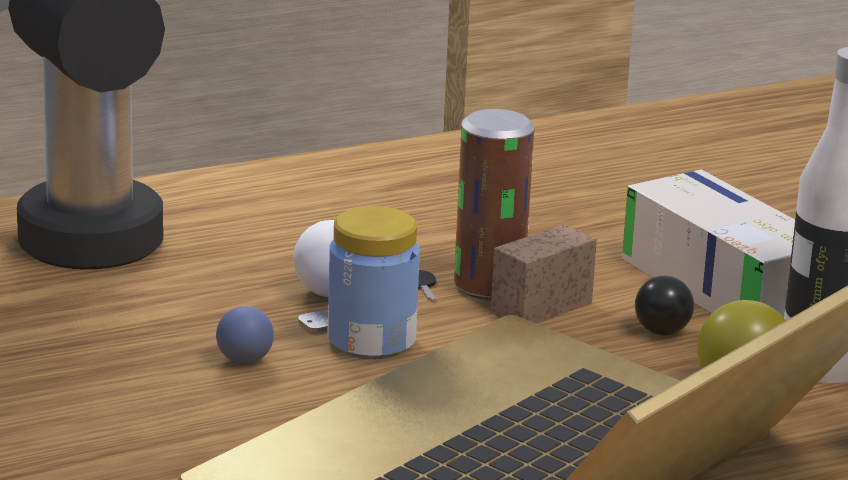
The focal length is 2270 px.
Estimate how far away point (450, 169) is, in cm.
191.3
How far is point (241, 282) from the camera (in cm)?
169.2
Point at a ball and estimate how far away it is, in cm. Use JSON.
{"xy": [664, 305], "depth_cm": 161.3}
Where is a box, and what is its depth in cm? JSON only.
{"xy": [543, 274], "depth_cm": 163.3}
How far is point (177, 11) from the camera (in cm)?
480.8
